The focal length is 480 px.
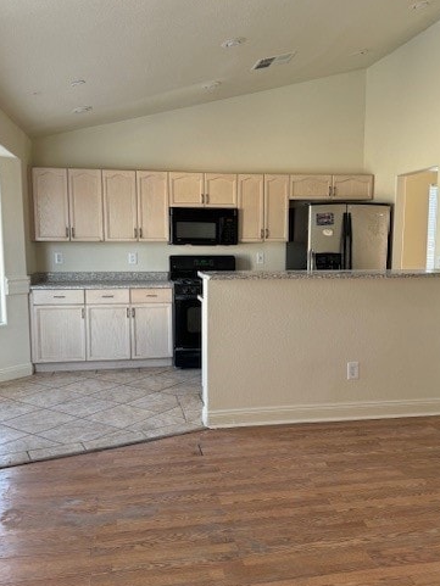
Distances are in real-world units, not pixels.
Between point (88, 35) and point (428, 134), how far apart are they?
327 cm

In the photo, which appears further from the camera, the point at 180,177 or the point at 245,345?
the point at 180,177

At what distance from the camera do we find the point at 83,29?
2770 millimetres

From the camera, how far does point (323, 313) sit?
3.57 metres

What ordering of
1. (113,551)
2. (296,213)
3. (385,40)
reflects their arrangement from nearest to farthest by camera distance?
(113,551) → (385,40) → (296,213)

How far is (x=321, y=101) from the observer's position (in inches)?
229

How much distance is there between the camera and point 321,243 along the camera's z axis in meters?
5.21

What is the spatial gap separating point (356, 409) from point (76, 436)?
210cm

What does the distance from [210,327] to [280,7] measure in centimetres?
216

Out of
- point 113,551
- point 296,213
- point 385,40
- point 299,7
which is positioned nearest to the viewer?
point 113,551

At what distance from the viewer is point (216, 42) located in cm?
348

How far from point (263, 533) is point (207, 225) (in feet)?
12.2

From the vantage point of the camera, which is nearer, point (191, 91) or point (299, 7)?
point (299, 7)

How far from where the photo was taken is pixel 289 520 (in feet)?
7.66

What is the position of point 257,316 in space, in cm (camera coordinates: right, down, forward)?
(28, 17, 349)

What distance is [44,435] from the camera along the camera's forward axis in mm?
3408

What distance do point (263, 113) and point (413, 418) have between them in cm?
384

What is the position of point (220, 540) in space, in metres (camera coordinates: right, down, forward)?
(0.00, 1.14, 2.19)

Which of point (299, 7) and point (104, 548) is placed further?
point (299, 7)

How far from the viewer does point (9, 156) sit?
4.65 meters

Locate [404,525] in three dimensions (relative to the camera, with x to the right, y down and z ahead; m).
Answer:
(0.89, 1.13, 2.28)

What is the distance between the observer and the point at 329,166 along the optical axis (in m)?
5.89

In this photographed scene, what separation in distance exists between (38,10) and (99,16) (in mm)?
330
